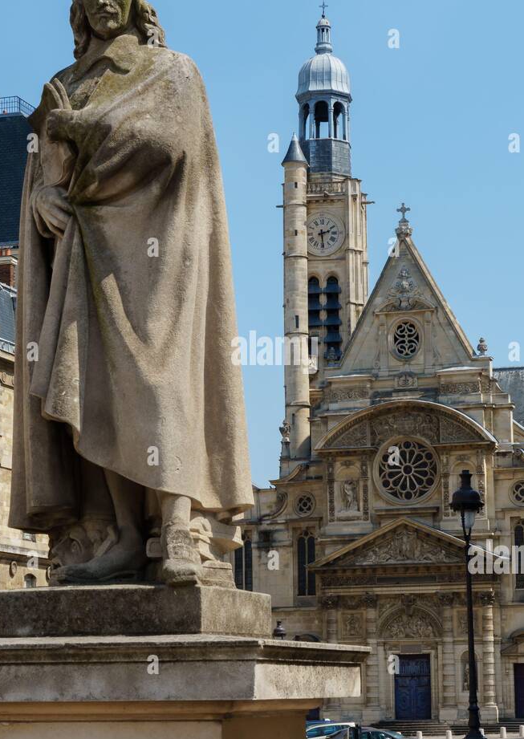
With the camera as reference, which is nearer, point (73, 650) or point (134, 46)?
point (73, 650)

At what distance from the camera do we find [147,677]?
16.3 ft

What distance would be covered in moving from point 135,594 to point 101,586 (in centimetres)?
13

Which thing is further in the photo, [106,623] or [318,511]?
[318,511]

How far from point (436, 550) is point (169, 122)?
214 feet

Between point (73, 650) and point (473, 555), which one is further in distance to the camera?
point (473, 555)

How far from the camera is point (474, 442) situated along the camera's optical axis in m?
70.2

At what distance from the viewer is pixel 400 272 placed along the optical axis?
75017mm

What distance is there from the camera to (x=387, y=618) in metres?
70.3

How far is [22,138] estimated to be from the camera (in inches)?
2054

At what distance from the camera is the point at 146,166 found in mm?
5674

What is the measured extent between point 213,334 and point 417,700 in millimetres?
65538

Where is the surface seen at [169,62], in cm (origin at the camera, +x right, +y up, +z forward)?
(-35, 115, 592)

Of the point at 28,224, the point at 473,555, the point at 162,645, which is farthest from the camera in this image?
the point at 473,555

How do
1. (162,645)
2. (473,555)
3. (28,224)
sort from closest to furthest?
(162,645), (28,224), (473,555)

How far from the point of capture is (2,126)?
53.2 m

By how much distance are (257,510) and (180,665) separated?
2814 inches

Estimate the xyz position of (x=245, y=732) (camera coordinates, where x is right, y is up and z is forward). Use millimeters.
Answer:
(-55, -1235, 5313)

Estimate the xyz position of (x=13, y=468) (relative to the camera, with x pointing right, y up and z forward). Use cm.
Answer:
(-93, -37, 589)

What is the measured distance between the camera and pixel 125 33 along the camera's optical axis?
6.10 meters

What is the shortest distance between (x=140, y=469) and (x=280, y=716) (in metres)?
1.04

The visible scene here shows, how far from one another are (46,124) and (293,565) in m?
69.4

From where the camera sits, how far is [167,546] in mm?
5402
